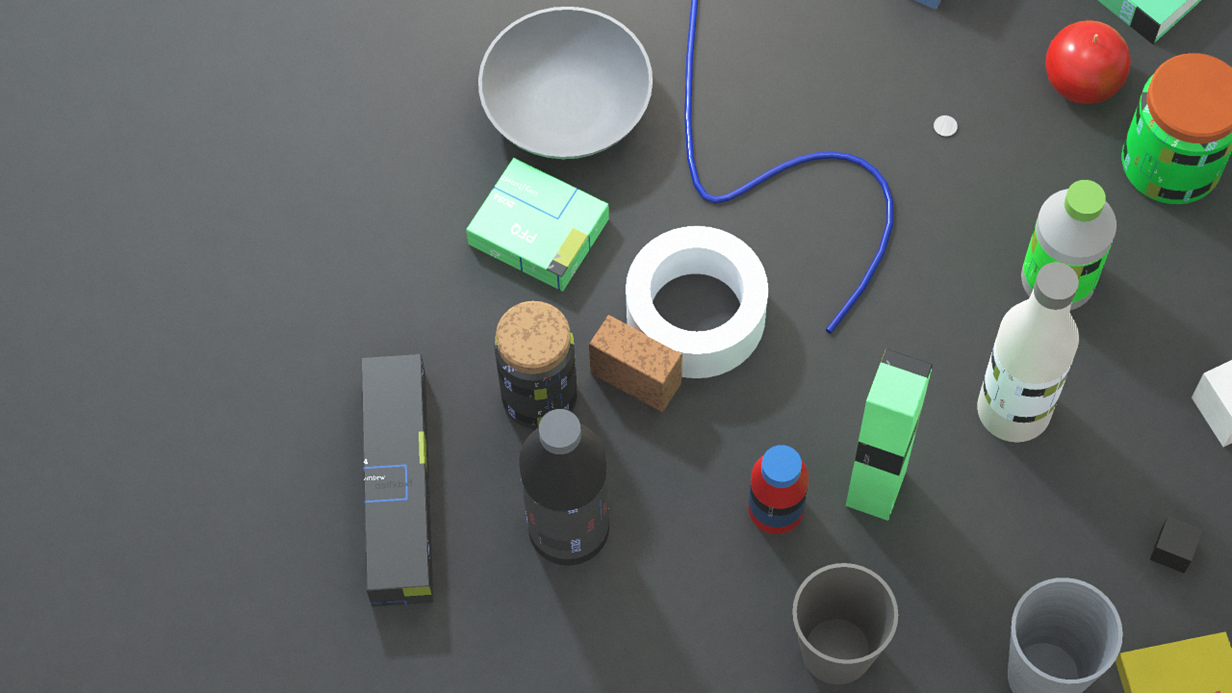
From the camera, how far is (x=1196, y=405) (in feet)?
6.42

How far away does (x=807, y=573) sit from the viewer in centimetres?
190.1

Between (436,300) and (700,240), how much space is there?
22.5 cm

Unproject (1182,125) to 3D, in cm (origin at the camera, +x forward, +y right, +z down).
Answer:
(193.3, 45.2, -17.6)

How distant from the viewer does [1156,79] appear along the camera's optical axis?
1951 mm

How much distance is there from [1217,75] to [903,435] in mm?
438

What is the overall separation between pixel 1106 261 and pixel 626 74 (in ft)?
1.43

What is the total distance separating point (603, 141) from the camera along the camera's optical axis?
204.8cm

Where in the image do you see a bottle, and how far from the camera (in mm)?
[1072,237], 1896 mm

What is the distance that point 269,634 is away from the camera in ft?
6.19

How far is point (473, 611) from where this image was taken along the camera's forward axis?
1.89 metres

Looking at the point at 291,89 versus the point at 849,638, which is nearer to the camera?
the point at 849,638

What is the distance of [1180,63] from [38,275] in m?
0.95

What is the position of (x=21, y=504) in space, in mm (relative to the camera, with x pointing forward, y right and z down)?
(1935, -475, 126)

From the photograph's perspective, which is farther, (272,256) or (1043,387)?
(272,256)

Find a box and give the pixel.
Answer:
[396, 480]

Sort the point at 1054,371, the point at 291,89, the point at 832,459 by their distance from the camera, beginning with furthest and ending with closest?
the point at 291,89 → the point at 832,459 → the point at 1054,371

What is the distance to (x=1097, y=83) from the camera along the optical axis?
6.650ft

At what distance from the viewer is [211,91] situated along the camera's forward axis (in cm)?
209.3
